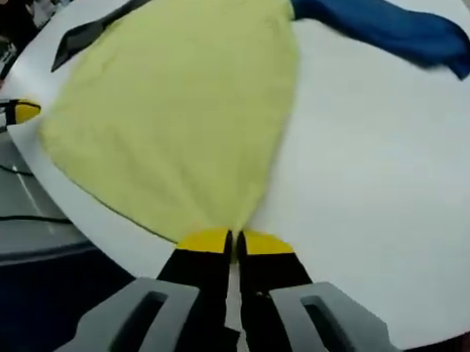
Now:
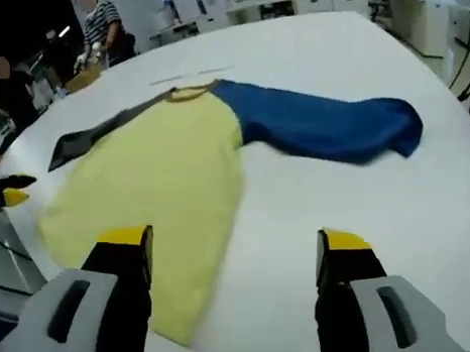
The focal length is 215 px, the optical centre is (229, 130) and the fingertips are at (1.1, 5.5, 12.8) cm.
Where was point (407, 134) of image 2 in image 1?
[462, 58]
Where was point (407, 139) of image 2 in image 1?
[461, 63]
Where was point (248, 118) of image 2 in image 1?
out of view
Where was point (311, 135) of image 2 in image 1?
[371, 25]
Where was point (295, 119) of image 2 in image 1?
[351, 7]
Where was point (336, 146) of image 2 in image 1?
[398, 42]
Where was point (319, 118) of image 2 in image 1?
[377, 13]
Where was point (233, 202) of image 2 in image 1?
[291, 75]
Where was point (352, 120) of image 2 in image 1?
[412, 25]
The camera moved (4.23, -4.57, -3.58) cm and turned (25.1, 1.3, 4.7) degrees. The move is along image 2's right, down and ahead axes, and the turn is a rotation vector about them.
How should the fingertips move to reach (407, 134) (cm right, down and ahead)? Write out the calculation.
Match in image 1: (462, 58)
Lens distortion: too large to triangulate
Depth ≈ 18.7 cm
Right of the camera ≈ 20.9 cm
Down from the camera ≈ 0.5 cm
Offset = (right, down, depth) - fingertips = (20.9, 0.5, 18.7) - (1.1, 5.5, 12.8) = (19.8, -5.0, 5.9) cm
Between the fingers? no
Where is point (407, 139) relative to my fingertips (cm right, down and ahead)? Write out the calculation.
Match in image 1: (461, 63)
Lens distortion: too large to triangulate
Depth ≈ 18.6 cm
Right of the camera ≈ 20.7 cm
Down from the camera ≈ 1.1 cm
Offset = (right, down, depth) - fingertips = (20.7, 1.1, 18.6) - (1.1, 5.5, 12.8) = (19.6, -4.4, 5.8) cm
Between the fingers? no
